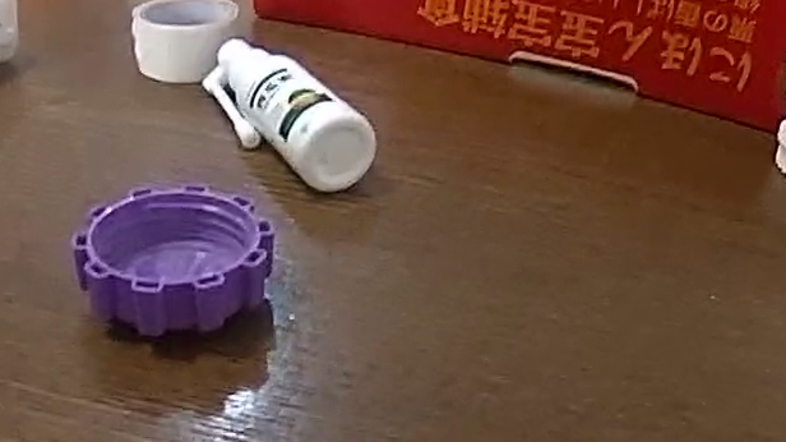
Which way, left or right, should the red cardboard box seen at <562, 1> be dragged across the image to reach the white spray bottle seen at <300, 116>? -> left
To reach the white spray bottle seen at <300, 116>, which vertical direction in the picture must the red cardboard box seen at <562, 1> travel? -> down
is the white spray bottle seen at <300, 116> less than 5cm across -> yes
